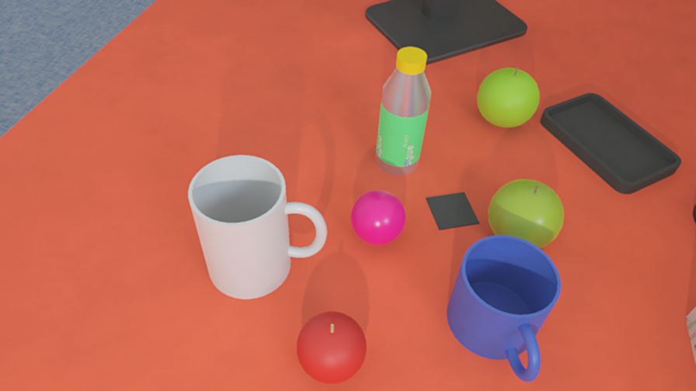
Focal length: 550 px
In camera coordinates, the bottle near (x=403, y=114) has a depth of 57.9 cm.
The ball near (x=377, y=217) lies at roughly 53.9 cm from the camera.
The distance between the lens and the surface at (x=397, y=19) is 86.1 cm.
The camera is separated from the mug near (x=256, y=242) by 46.9 cm.
Going straight from the mug near (x=256, y=242) to the ball near (x=377, y=217) covers 12.9 cm.
